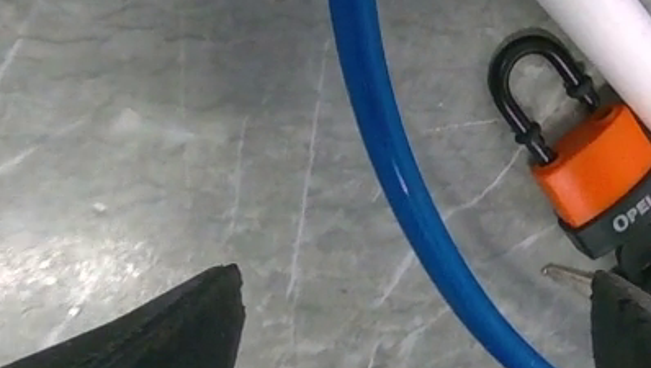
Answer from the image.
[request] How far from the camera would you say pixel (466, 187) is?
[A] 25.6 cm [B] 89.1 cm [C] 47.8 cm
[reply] A
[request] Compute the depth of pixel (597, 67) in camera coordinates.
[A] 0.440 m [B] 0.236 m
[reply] B
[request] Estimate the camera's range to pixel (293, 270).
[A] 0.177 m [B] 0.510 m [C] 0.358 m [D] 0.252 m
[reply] D
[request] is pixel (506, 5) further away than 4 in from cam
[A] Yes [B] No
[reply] A
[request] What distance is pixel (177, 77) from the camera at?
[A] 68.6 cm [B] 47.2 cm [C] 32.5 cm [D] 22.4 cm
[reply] D
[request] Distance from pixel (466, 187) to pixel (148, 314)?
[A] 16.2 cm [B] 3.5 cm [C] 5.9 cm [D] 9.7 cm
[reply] A
